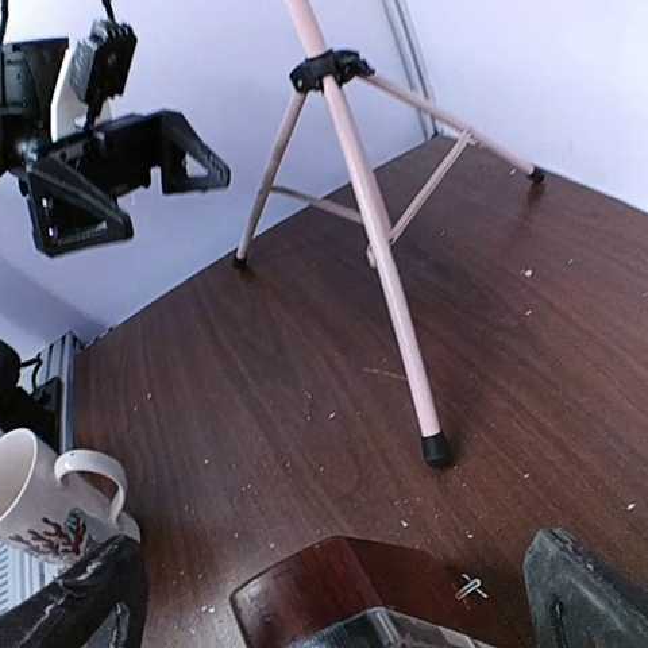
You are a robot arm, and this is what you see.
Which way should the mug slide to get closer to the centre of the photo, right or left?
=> Right
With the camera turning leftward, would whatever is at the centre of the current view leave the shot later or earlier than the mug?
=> Earlier
